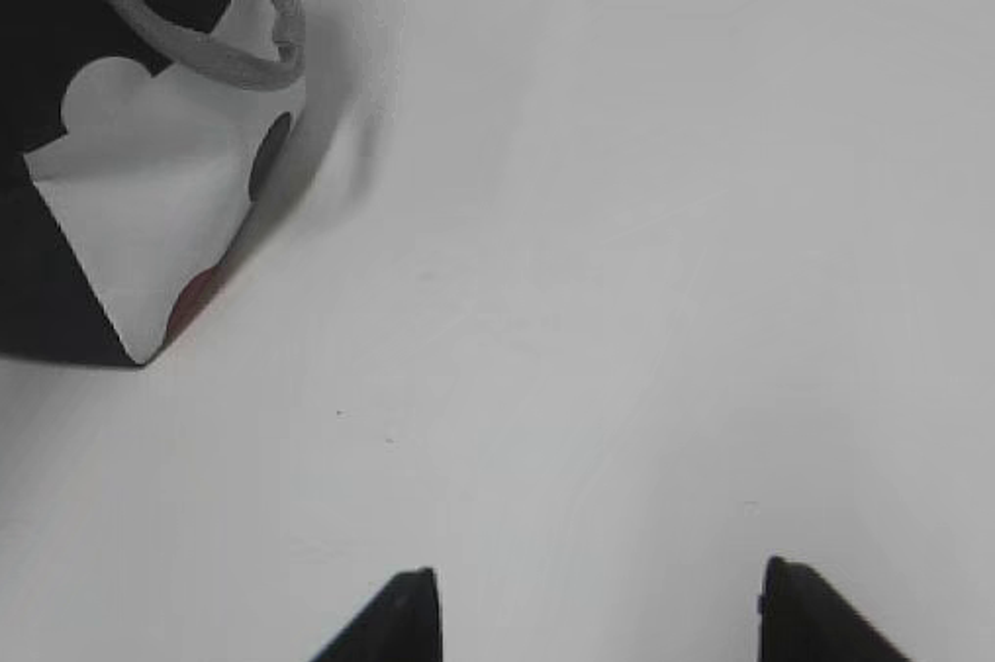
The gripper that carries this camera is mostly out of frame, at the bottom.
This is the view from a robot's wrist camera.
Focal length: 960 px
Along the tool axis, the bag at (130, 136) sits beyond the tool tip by 12.5 inches.
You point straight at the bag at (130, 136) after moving 7.3 inches left and 0.8 inches up.
